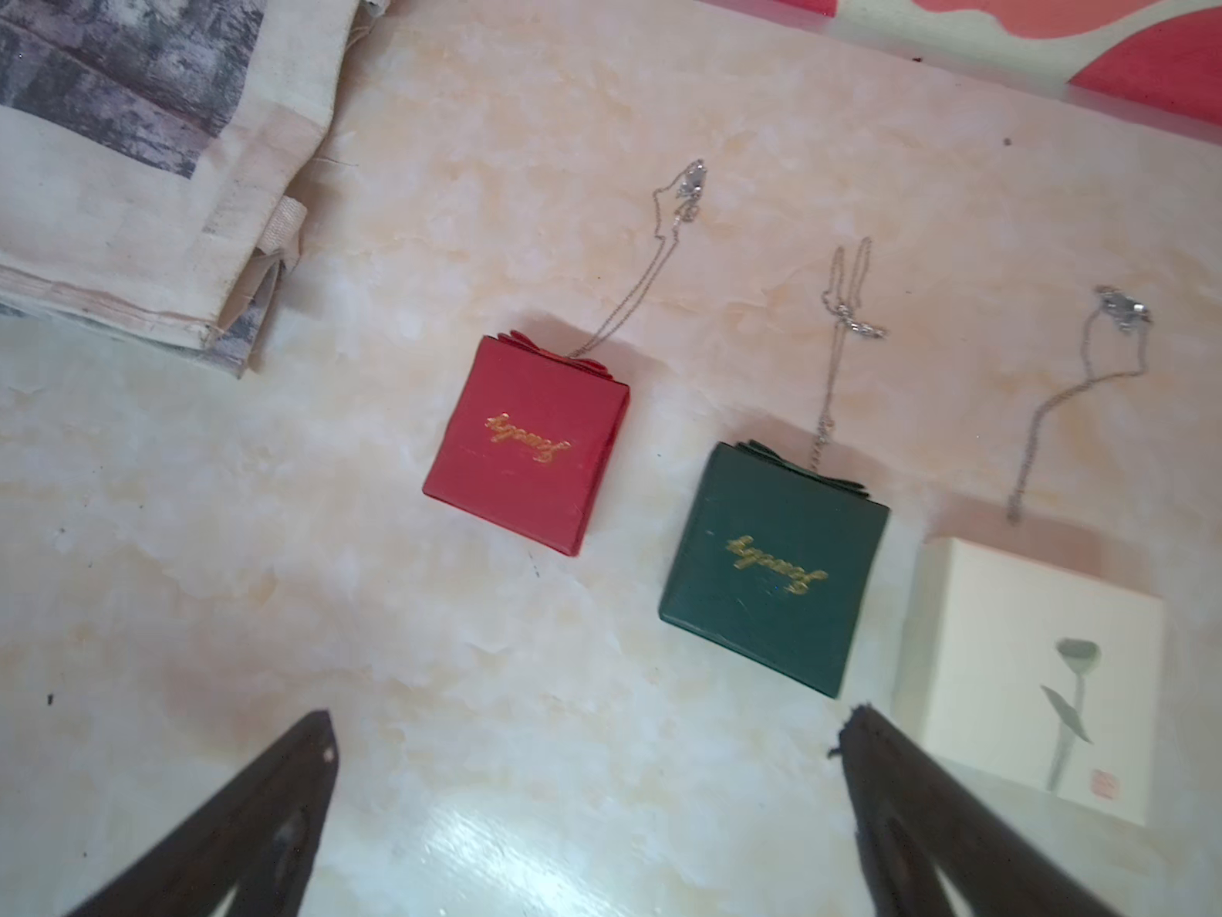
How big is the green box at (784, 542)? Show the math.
Physical span ≈ 8.7 cm
Edges: (746, 656), (809, 471)
Apparent span = √((809 - 746)² + (656 - 471)²) = 195 px
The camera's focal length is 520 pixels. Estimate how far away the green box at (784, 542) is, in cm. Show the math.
Distance = focal length × physical span / apparent span = 520 × 8.7 / 195 = 23.2 cm
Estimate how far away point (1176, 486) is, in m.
0.267
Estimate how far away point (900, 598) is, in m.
0.269
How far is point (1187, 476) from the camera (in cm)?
26.7
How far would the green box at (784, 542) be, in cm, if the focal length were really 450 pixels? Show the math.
Distance = focal length × physical span / apparent span = 450 × 8.7 / 195 = 20.1 cm
